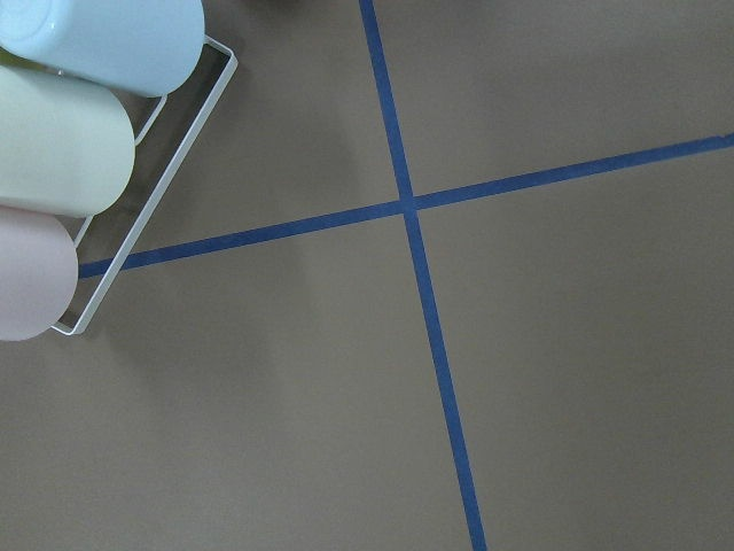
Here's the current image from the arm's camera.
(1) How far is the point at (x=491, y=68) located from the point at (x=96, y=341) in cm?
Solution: I'd say 34.5 centimetres.
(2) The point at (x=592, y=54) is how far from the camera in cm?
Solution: Estimated at 38.8 centimetres.
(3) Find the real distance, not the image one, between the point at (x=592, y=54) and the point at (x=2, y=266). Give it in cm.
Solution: I get 39.7 centimetres.
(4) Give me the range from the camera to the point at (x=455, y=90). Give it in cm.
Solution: Roughly 38.7 centimetres from the viewpoint.
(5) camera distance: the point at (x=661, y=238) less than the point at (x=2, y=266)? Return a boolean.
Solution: false
